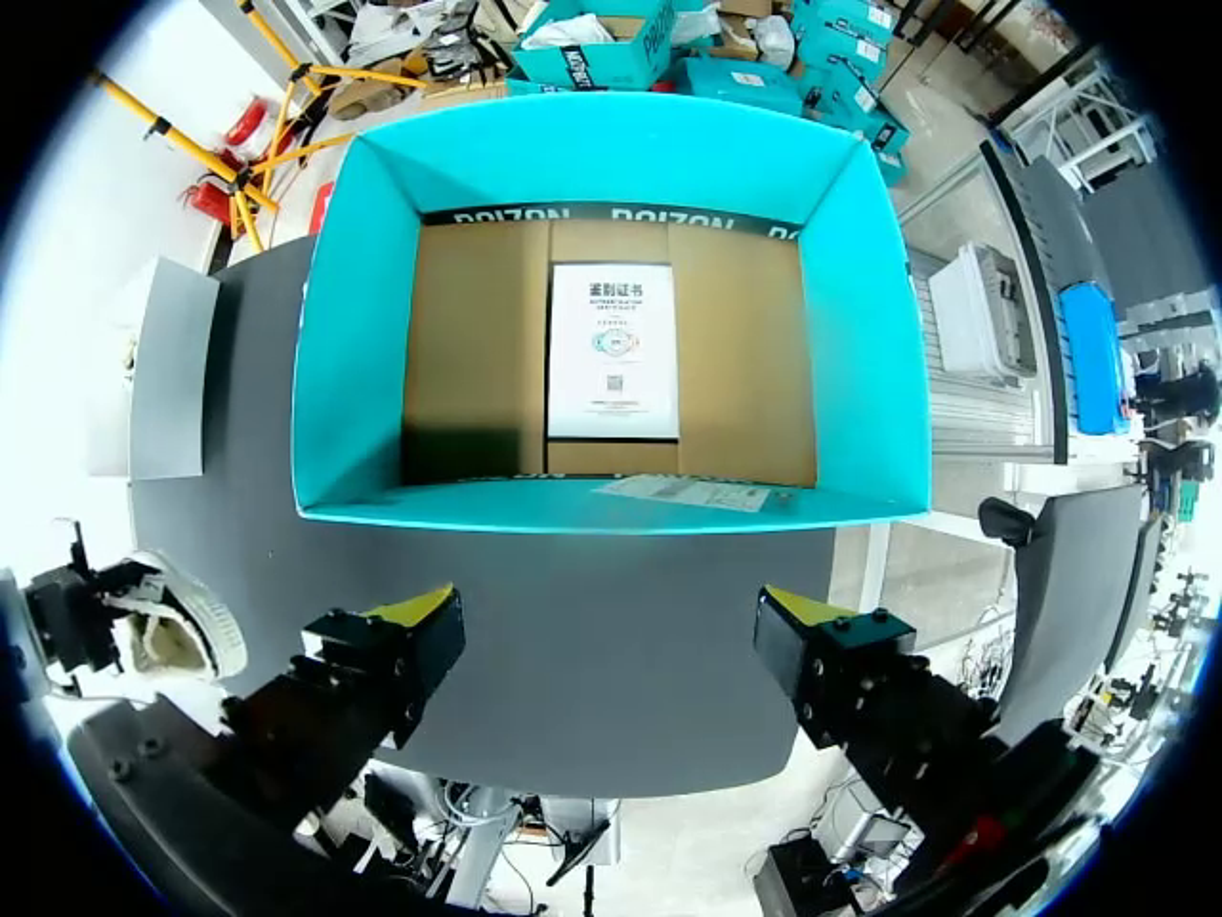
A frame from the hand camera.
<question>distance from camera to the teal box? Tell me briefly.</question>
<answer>I'd say 0.237m.</answer>
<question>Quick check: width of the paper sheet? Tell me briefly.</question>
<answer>About 0.113m, judging by the image.</answer>
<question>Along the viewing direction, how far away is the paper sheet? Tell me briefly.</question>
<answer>The paper sheet sits about 0.347m away.</answer>
